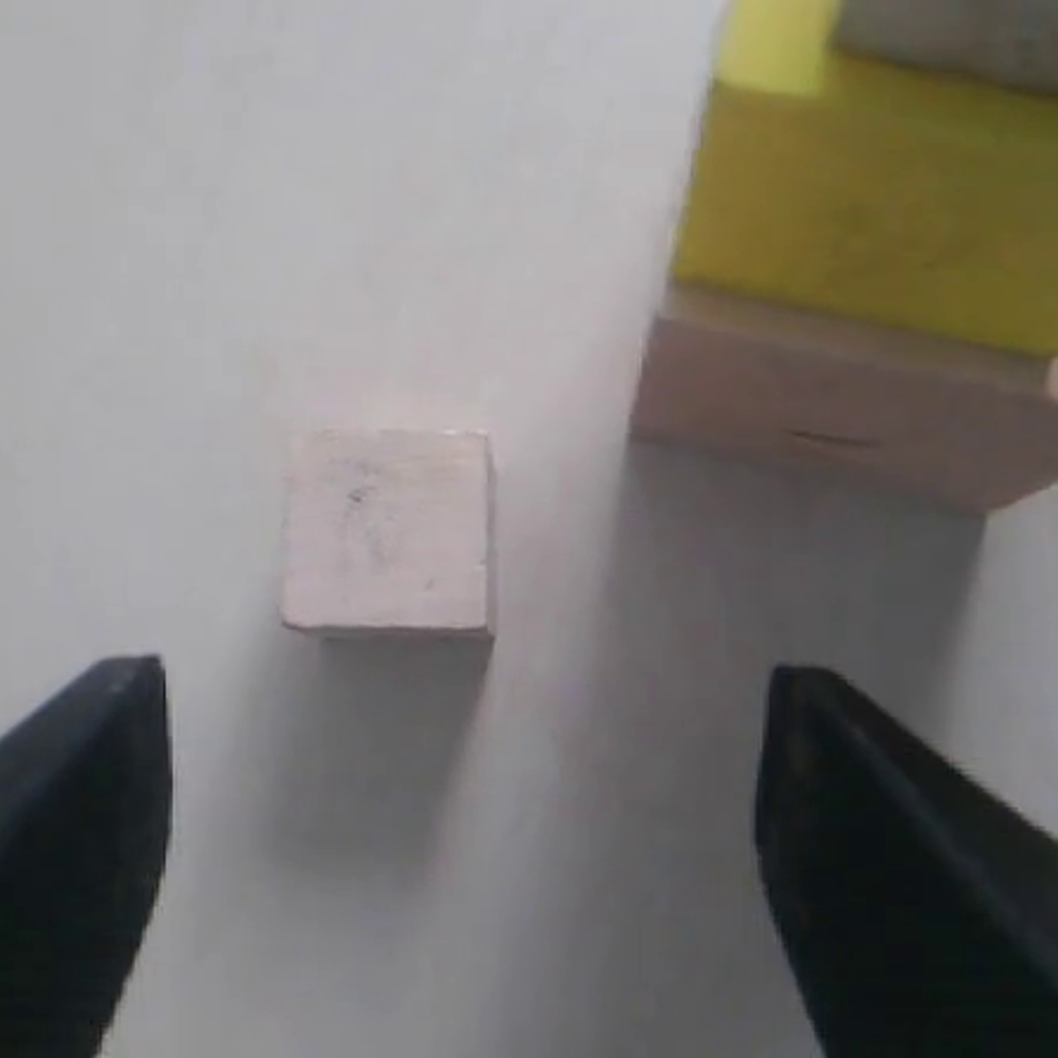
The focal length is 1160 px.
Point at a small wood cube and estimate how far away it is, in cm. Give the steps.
Pixel: (386, 526)
Edges: (287, 533), (491, 533)
Size in the image = 491 - 287 = 204 px
Actual size ≈ 4.0 cm
Distance from the camera = focal length * actual size / size in the image = 1160 * 4.0 / 204 = 22.7 cm
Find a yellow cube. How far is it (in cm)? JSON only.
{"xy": [976, 211], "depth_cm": 14.4}
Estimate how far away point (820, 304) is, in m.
0.182
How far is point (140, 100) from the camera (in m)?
0.300
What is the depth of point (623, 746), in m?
0.250
